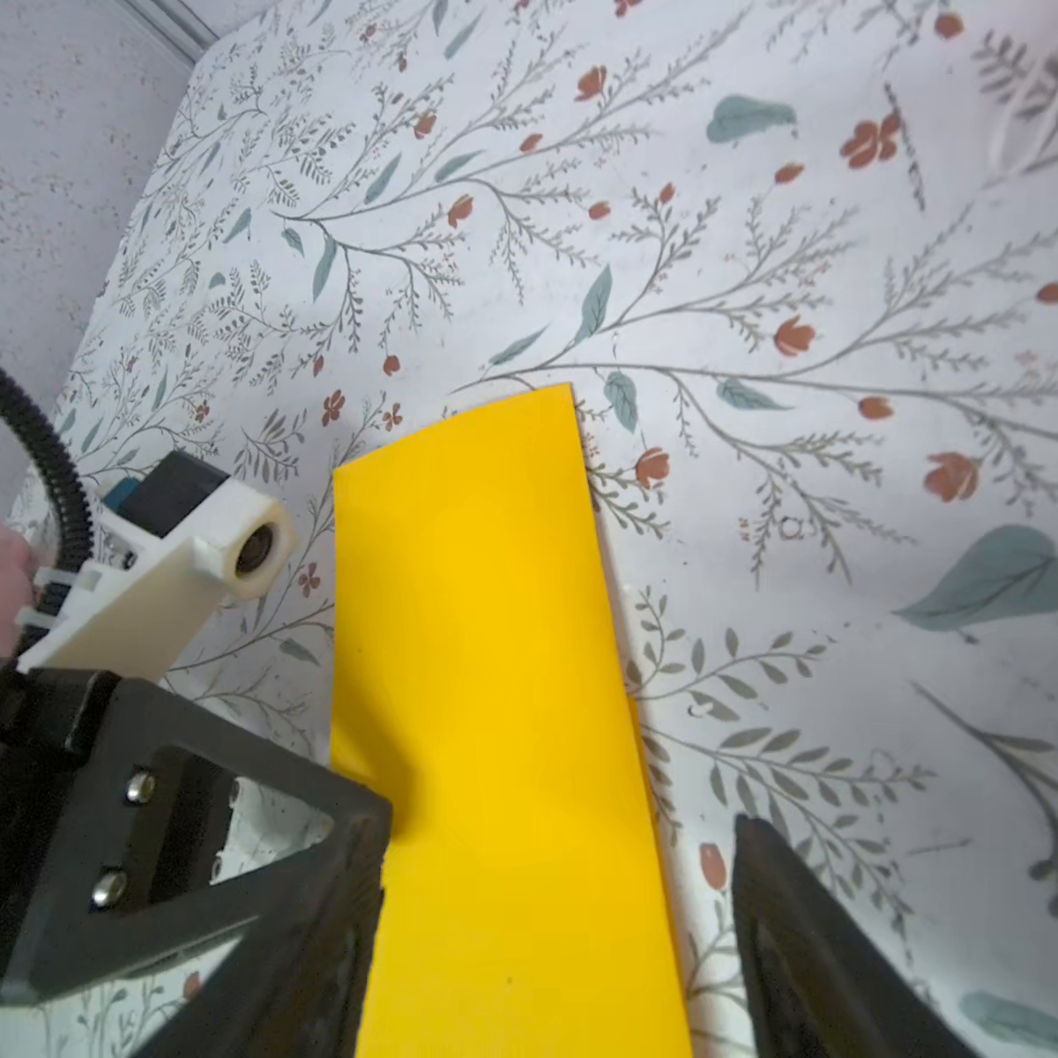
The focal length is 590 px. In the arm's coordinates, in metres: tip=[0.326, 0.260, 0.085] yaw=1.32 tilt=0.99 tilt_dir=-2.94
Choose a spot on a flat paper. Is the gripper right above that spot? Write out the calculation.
Flat paper: pixel (493, 642)
Where the gripper would land: (704, 821)
Error right in the picture: about -0.063 m
Error up in the picture: about 0.048 m
Picture right, in the arm's axes = (cos(yaw), sin(yaw)) = (cos(1.32), sin(1.32)) = (0.248, 0.969)
Picture up, in the arm's axes = (-sin(yaw), cos(yaw)) = (-0.969, 0.248)
Move = error right * picture right + error up * picture up = -0.063 * (0.248, 0.969) + 0.048 * (-0.969, 0.248) = (-0.062, -0.049) m
New position = tip + move = (0.326, 0.260) + (-0.062, -0.049) = (0.264, 0.211) m
Length of the move = sqrt((-0.062)^2 + (-0.049)^2) = 0.079 m
Lined up (within 0.02 m)? 0.079 >= 0.02, so no
